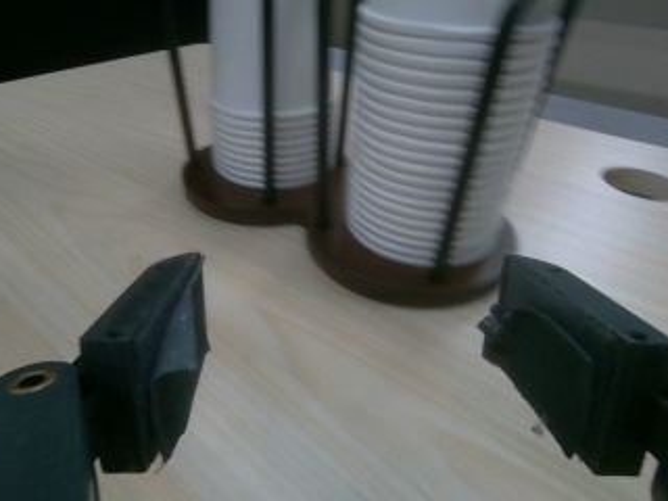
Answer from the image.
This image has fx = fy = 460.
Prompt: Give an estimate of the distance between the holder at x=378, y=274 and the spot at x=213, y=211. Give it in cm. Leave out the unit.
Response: 10.4

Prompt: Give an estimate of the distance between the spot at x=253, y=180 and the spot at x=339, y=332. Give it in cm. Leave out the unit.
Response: 11.0

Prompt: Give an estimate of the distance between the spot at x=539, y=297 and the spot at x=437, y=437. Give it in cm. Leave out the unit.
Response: 8.7

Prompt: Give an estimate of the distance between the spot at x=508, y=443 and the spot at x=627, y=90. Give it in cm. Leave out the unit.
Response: 157.5

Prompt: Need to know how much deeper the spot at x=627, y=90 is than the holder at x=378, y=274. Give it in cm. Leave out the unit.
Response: 118.8

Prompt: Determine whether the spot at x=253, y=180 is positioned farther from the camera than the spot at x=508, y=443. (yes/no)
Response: yes

